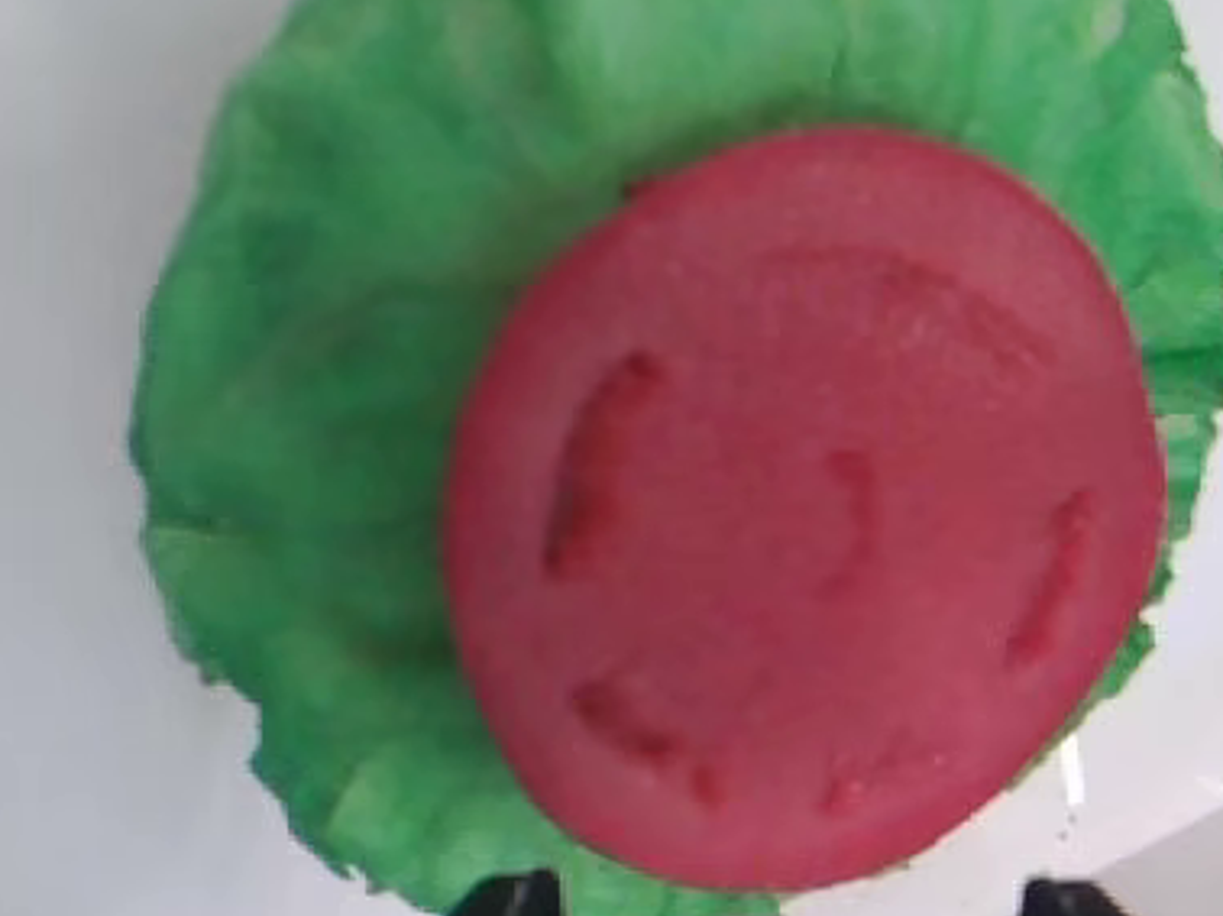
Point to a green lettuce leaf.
<357, 296>

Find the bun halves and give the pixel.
not in the image

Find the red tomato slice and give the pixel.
<810, 503>

